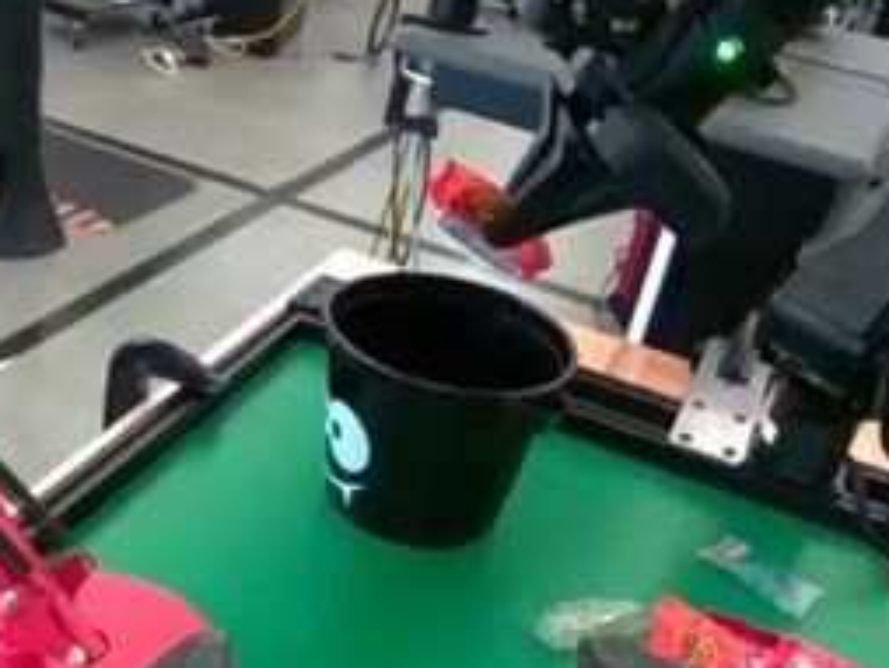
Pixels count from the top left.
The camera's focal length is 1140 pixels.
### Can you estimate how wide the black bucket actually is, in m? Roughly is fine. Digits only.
0.12

